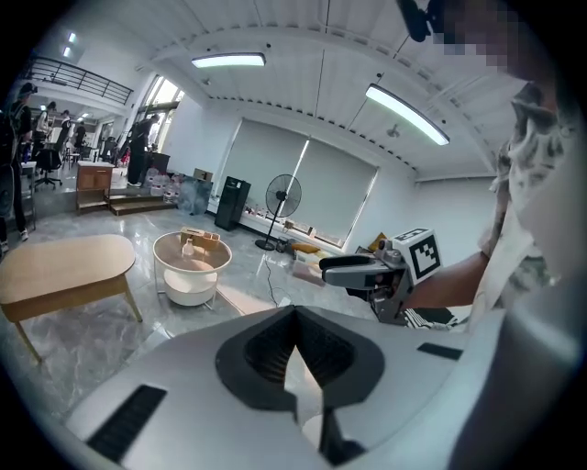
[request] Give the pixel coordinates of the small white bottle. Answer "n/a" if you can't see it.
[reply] (188, 247)
